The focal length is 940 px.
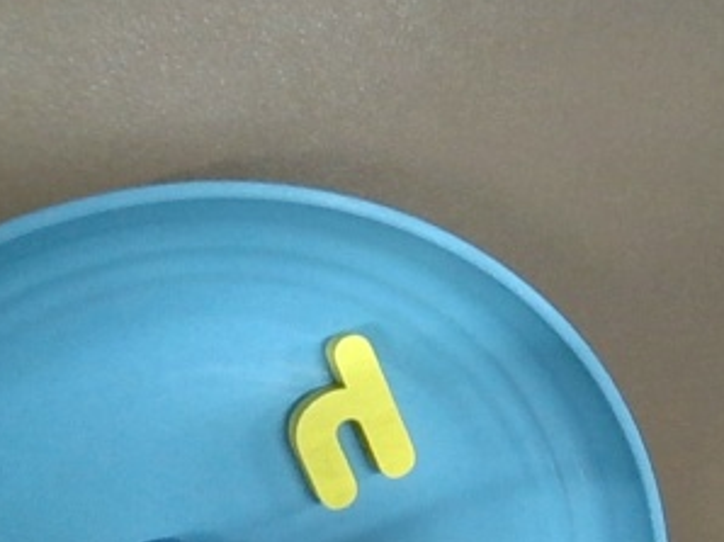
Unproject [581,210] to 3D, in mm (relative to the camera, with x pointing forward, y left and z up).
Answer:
(219, -52, 14)

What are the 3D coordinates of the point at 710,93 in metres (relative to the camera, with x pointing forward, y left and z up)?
(0.223, -0.085, 0.043)

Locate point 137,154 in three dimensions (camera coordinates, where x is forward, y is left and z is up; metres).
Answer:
(0.193, 0.045, 0.023)

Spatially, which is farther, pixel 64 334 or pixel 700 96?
pixel 700 96

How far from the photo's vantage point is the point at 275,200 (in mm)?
178

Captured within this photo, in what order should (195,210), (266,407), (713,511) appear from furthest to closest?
(713,511) > (266,407) > (195,210)

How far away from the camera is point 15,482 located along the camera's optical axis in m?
0.19

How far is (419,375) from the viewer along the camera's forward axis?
0.21m

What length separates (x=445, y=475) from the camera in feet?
0.70

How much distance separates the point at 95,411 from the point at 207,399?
22 millimetres

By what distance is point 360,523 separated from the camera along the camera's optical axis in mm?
211

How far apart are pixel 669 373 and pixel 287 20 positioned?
125 mm

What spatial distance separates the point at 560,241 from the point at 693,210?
0.04m

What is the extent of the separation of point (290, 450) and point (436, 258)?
0.05 m

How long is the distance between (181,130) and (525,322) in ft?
0.27

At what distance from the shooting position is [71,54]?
18.8cm

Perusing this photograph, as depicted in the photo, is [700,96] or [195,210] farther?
[700,96]

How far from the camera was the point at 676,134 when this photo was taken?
222 mm

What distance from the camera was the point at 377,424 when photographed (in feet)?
0.66

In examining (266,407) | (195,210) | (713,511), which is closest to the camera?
(195,210)

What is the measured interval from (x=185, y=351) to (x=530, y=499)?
3.38 inches

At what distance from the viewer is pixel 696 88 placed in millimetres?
222
